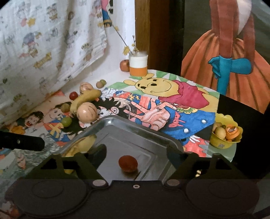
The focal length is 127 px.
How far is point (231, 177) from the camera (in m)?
0.05
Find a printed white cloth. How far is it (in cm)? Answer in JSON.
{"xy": [42, 42], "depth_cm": 25.9}
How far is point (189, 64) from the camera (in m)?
0.65
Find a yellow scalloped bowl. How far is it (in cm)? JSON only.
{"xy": [219, 143], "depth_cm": 48.0}
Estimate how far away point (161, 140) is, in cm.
24.5
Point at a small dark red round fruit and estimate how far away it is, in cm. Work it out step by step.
Location: (128, 162)
Edges: (118, 164), (138, 164)
Size in pixels = 138 - 118 = 20 px
Actual size: about 3.1 cm
Depth = focal length * actual size / size in pixels = 127 * 3.1 / 20 = 19.7 cm
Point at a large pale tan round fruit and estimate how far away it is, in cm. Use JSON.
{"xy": [86, 112], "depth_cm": 28.0}
